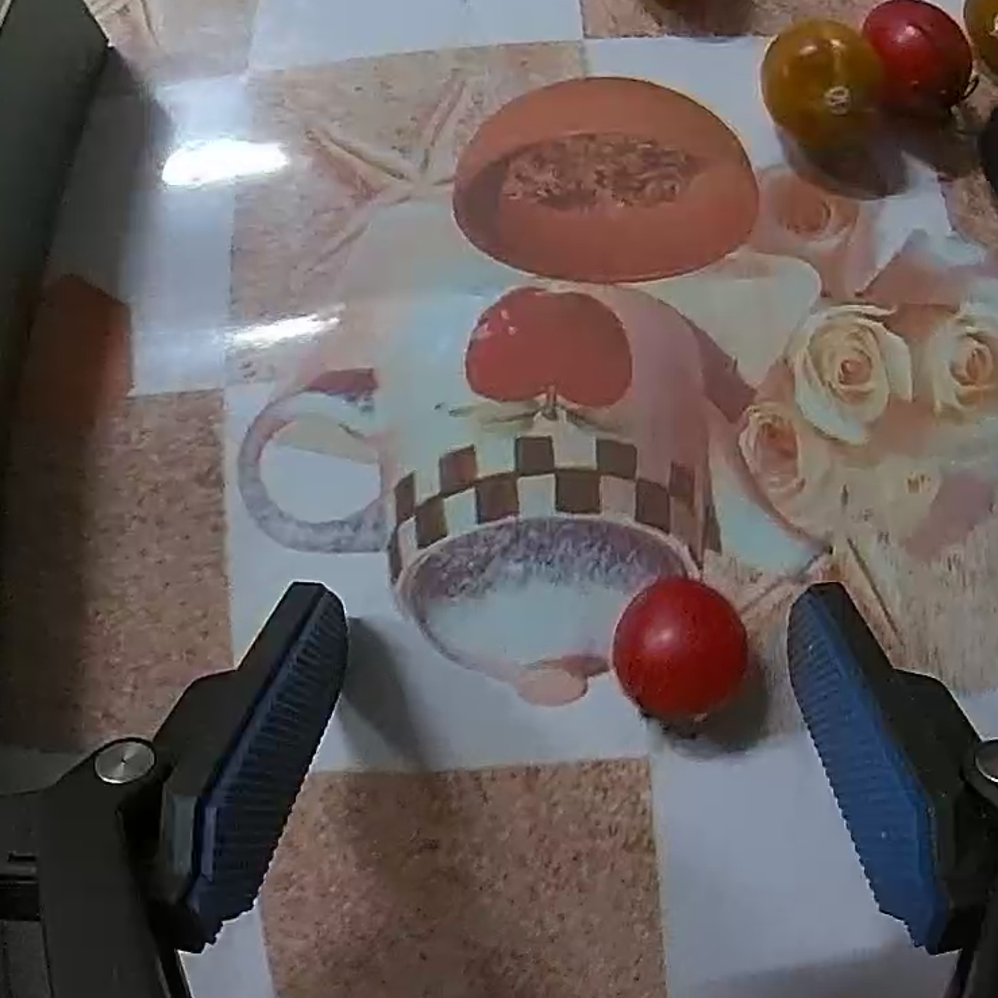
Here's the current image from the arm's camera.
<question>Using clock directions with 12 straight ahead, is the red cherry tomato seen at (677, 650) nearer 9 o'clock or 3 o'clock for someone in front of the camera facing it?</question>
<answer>9 o'clock.</answer>
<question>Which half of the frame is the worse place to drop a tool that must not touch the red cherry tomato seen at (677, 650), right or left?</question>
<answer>Right.</answer>
